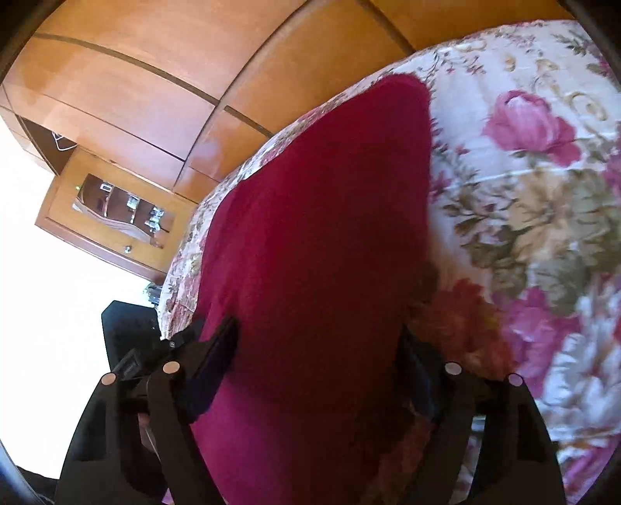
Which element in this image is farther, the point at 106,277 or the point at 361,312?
the point at 106,277

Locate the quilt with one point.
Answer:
(543, 194)

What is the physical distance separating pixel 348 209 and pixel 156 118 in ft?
2.36

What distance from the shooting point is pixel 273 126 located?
48.7 cm

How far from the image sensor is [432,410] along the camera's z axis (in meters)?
0.06

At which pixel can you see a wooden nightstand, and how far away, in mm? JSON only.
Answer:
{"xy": [113, 217], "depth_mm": 1799}

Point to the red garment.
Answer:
(322, 233)

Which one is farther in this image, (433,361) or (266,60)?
(266,60)

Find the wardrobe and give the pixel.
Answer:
(155, 77)

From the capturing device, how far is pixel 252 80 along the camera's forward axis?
0.36 m

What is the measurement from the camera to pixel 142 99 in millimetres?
417

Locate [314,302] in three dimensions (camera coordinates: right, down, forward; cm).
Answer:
(0.2, 1.9, 10.5)

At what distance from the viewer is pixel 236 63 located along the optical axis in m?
0.32

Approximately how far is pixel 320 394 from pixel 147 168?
1.12 meters

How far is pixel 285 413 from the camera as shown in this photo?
0.09 meters

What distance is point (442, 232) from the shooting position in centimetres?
11.1

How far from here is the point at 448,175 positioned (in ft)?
0.38

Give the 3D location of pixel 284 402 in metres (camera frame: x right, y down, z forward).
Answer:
(-0.012, 0.064, 0.093)

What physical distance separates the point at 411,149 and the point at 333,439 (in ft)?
0.52

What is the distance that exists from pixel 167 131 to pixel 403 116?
0.72 m

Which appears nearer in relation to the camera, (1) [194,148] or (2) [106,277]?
(1) [194,148]
